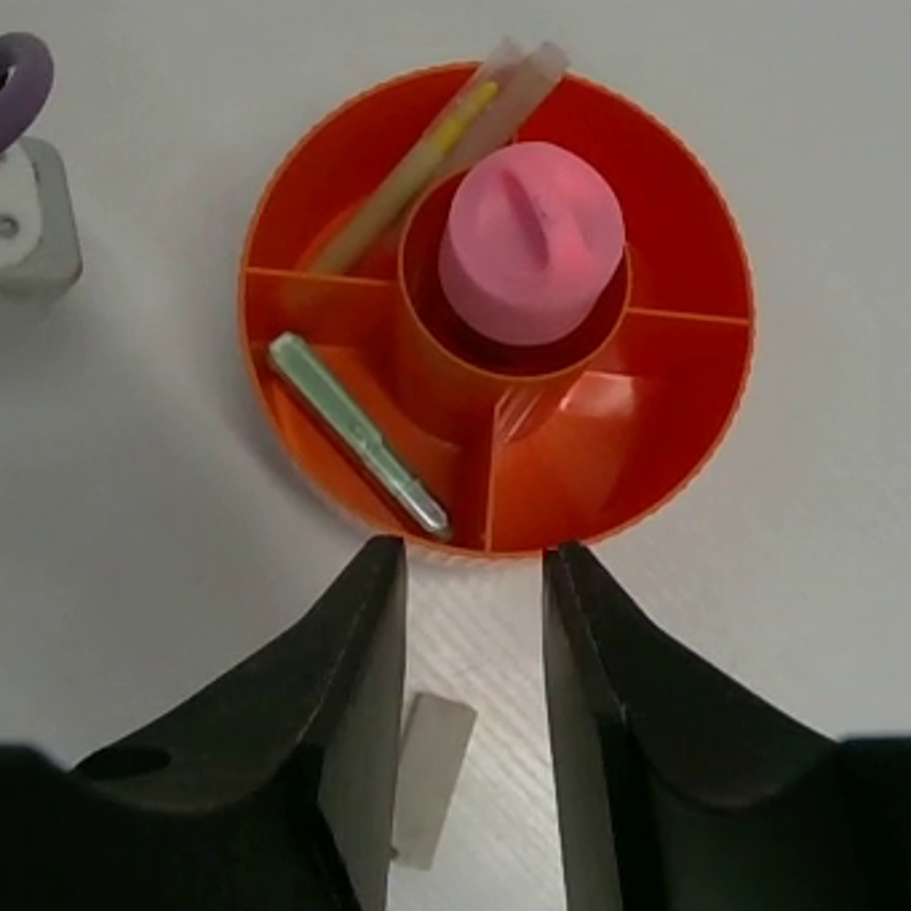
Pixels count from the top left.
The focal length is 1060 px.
* **farther object (the beige eraser | the pink cap):** the beige eraser
* **the pink cap grip opening:** 4.1cm
